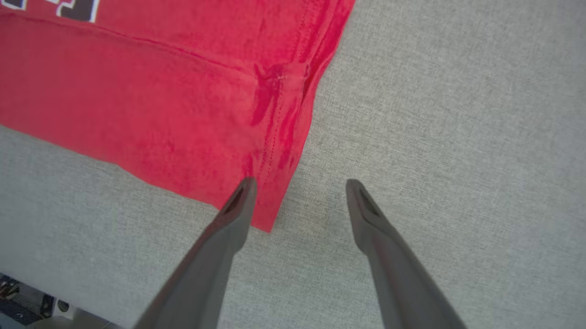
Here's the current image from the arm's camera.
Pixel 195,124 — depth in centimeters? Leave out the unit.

14.2

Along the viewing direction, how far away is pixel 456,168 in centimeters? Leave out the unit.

14.4

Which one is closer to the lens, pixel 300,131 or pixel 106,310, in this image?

pixel 300,131

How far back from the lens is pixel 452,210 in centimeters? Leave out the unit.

14.6

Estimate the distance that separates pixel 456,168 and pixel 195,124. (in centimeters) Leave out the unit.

17.1

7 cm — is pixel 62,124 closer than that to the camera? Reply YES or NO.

NO

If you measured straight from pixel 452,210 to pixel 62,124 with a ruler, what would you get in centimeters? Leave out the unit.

26.6

